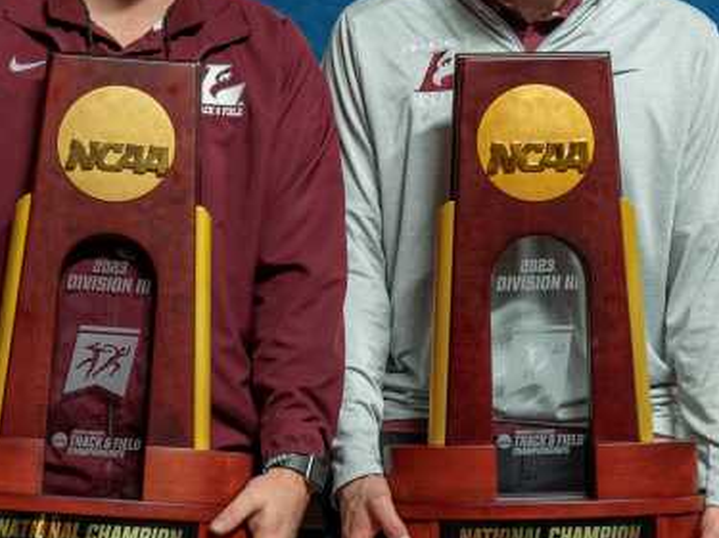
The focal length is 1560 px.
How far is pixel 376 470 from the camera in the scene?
1.56 metres

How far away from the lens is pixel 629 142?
1633mm

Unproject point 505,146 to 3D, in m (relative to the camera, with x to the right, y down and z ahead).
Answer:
(0.14, -0.12, 1.54)

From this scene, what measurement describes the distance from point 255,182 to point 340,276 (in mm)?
124

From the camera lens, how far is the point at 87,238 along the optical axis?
146 cm

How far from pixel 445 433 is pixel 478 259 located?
0.17 metres

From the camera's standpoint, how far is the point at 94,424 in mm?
1481

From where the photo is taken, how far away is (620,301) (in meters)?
1.55

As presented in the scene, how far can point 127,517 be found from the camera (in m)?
1.41

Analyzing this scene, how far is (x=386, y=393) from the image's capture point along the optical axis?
66.1 inches

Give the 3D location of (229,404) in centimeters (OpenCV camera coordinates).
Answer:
(-13, 13, 152)

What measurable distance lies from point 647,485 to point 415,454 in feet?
0.74

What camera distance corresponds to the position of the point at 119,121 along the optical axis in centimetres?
145

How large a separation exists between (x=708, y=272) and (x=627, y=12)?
29cm

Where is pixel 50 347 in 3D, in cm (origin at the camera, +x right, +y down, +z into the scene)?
(-29, 7, 146)

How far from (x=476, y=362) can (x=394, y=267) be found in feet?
0.57

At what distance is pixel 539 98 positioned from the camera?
1537 millimetres

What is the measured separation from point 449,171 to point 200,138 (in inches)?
10.4
